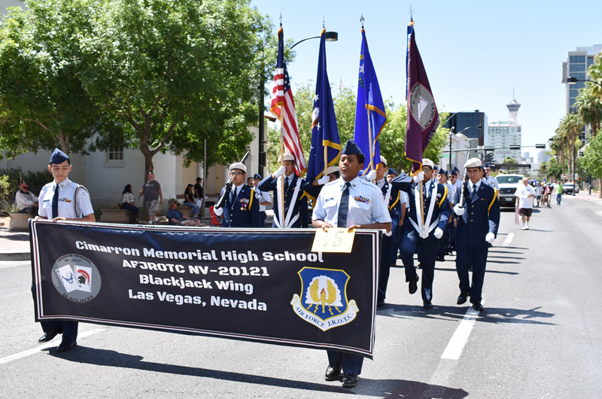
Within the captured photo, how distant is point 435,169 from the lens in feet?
35.9

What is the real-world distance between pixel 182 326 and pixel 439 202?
466cm

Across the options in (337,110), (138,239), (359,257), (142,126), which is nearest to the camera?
(359,257)

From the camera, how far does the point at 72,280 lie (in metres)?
5.38

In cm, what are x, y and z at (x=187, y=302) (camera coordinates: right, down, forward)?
(-106, 96, 496)

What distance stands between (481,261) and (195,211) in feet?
51.7

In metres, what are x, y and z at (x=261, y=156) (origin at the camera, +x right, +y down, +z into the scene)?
(-1.38, -1.49, 18.59)

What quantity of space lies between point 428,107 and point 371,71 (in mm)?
1024

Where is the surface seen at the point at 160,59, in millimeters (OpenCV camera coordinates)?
(-4368, -4345, 16531)

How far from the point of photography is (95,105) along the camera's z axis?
16938mm

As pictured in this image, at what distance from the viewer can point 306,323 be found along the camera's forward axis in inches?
178

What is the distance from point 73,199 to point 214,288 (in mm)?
1991

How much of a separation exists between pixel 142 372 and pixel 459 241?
4.56m

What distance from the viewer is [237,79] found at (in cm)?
1961

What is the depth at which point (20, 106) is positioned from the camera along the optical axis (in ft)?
50.2

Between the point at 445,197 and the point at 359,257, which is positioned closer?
the point at 359,257

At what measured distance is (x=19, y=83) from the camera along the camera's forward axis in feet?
50.9

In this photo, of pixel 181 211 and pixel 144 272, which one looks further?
pixel 181 211

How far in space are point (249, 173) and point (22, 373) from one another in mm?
32944

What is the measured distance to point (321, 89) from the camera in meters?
8.27

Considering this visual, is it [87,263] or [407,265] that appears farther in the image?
[407,265]

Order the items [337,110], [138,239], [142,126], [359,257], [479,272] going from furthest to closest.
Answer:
[337,110] > [142,126] > [479,272] > [138,239] > [359,257]

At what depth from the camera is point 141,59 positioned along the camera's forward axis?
15664mm
